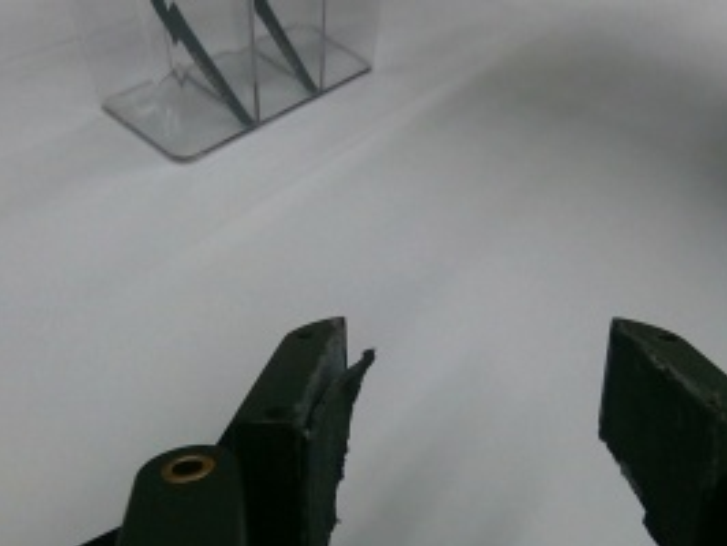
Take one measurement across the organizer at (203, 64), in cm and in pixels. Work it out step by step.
Real size ≈ 11.5 cm
Edges: (94, 80), (348, 80)
Size in the image = 348 − 94 = 254 px
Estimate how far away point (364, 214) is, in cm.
25.2
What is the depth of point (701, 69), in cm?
38.1
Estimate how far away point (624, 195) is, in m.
0.29
